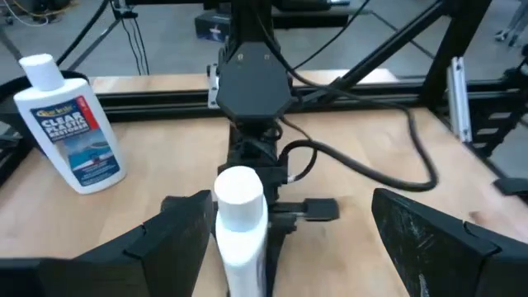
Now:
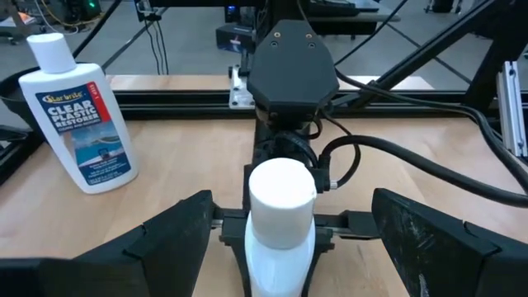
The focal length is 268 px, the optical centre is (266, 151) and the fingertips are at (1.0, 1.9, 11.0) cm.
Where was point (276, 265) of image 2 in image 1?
[236, 242]
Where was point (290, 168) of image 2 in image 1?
[244, 175]
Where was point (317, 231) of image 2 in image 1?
[277, 216]
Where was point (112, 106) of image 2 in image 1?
[99, 114]
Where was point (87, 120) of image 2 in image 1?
[78, 129]
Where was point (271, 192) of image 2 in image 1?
[230, 195]
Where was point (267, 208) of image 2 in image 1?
[227, 204]
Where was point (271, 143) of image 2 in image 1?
[242, 145]
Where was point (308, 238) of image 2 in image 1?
[260, 223]
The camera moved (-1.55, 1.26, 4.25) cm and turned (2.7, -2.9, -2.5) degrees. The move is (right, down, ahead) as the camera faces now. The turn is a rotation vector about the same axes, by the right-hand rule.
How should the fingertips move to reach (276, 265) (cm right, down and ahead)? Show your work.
In image 1: (236, 242)
Lens distortion: small
Without the rotation = (236, 242) rotated by (-2.7, 2.9, 2.5) degrees = (245, 255)
Disparity in x = 245 - 276 = -31 px
Pixels from centre = 245 - 266 = -21 px
Depth = (focal length * move right - pixels from centre * move ahead) / disparity = (268 * (-1.55) - (-21) * 4.25) / (-31) = (-415.4 - (-89.25)) / (-31) = -326.15 / (-31) = 10.5 cm
Right of the camera = (x - centre x) * depth / focal length = (276 - 266) * 10.5 / 268 = 0.4 cm
Down from the camera = (y - centre y) * depth / focal length = (265 - 151) * 10.5 / 268 = 4.5 cm
Offset = (right, down, depth) - fingertips = (0.4, 4.5, 10.5) - (1.0, 1.9, 11.0) = (-0.6, 2.6, -0.5) cm
Between the fingers? no
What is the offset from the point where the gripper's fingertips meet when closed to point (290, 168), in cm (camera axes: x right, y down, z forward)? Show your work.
In image 1: (244, 175)
Lens distortion: small
Without the rotation = (244, 175) rotated by (-2.7, 2.9, 2.5) degrees = (256, 187)
Disparity in x = 256 - 290 = -34 px
Pixels from centre = 256 - 266 = -10 px
Depth = (focal length * move right - pixels from centre * move ahead) / disparity = (268 * (-1.55) - (-10) * 4.25) / (-34) = (-415.4 - (-42.5)) / (-34) = -372.9 / (-34) = 11.0 cm
Right of the camera = (x - centre x) * depth / focal length = (290 - 266) * 11.0 / 268 = 1.0 cm
Down from the camera = (y - centre y) * depth / focal length = (168 - 151) * 11.0 / 268 = 0.7 cm
Offset = (right, down, depth) - fingertips = (1.0, 0.7, 11.0) - (1.0, 1.9, 11.0) = (0.0, -1.2, 0.0) cm
Between the fingers? maybe
